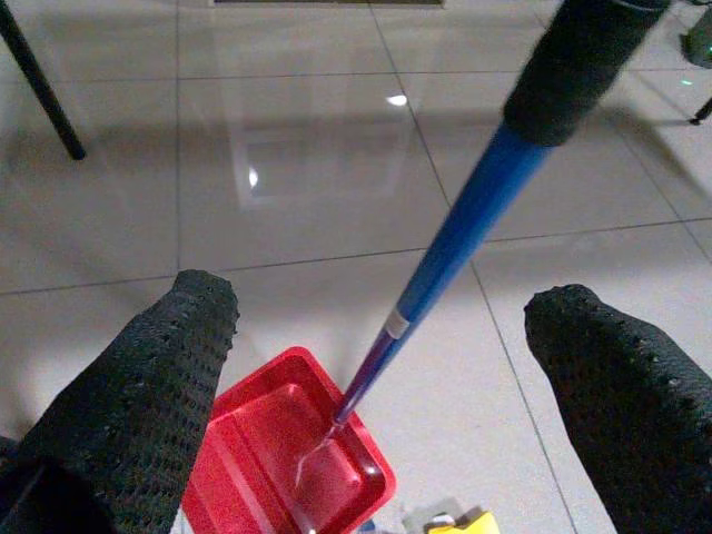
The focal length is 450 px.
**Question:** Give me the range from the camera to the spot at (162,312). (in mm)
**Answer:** Approx. 77 millimetres.

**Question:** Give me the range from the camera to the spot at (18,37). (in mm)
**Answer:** Approx. 702 millimetres.

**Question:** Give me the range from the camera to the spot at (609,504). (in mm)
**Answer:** Approx. 75 millimetres.

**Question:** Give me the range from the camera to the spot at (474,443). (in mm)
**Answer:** Approx. 704 millimetres.

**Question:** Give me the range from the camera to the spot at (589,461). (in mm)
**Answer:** Approx. 79 millimetres.

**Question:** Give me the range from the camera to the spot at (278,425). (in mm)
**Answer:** Approx. 688 millimetres.

